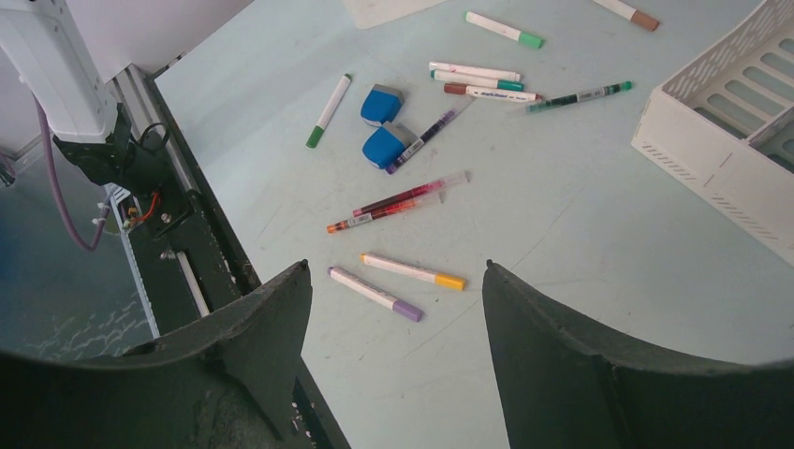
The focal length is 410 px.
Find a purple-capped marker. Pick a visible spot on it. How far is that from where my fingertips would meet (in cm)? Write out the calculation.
Where the fingertips would meet: pixel (396, 270), depth ≈ 14.9 cm
Purple-capped marker: pixel (401, 308), depth ≈ 42.8 cm
Ahead = object depth - fingertip depth = 42.8 - 14.9 = 27.9 cm
Right of the fingertips ≈ 0.2 cm
Down from the fingertips ≈ 7.1 cm
Total distance = sqrt(ahead^2 + right^2 + down^2) = sqrt(27.9^2 + 0.2^2 + 7.1^2) = 28.8 cm
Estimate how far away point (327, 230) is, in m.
0.50
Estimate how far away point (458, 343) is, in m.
0.41
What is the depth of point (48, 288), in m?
0.60
